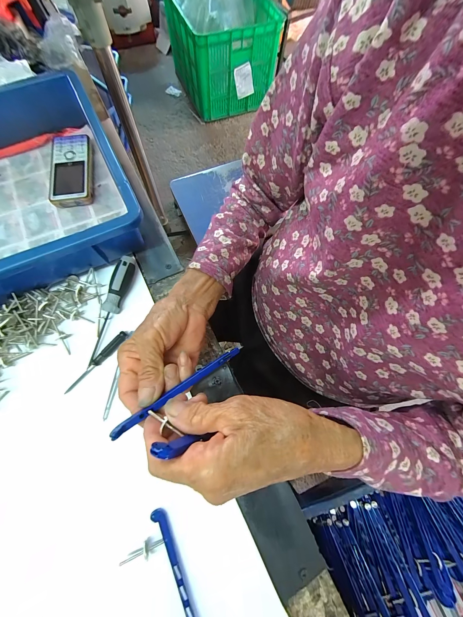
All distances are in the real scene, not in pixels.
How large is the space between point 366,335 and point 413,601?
361mm

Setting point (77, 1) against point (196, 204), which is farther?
point (196, 204)

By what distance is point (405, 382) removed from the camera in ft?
0.713

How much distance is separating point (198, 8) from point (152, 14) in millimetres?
844

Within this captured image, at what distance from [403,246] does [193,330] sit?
0.181 metres

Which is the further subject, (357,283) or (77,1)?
(77,1)

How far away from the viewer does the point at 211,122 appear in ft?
4.727

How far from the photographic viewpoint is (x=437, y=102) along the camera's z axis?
0.111 m

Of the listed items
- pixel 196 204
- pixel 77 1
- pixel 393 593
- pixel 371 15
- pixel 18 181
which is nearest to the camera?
pixel 371 15

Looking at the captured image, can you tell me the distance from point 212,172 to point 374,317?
114.8cm

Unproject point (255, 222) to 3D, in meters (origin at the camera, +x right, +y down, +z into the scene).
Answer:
(0.031, -0.111, 0.293)

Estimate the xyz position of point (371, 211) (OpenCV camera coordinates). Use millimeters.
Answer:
(93, -65, 153)

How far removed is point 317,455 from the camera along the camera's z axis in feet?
0.443

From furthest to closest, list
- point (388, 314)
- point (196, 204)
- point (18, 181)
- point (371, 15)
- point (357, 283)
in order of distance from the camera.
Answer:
1. point (196, 204)
2. point (18, 181)
3. point (357, 283)
4. point (388, 314)
5. point (371, 15)

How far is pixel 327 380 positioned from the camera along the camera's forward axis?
0.934 ft

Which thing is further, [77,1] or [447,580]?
[77,1]

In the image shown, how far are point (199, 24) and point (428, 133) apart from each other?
1978 mm

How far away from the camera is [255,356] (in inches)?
15.39

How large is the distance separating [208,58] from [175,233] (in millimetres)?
933

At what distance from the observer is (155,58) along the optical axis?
5.910ft

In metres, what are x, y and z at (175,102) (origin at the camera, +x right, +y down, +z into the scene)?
(-0.379, -1.400, 1.553)

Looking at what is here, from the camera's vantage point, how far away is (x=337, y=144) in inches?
6.65

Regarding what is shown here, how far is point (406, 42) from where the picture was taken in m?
0.125
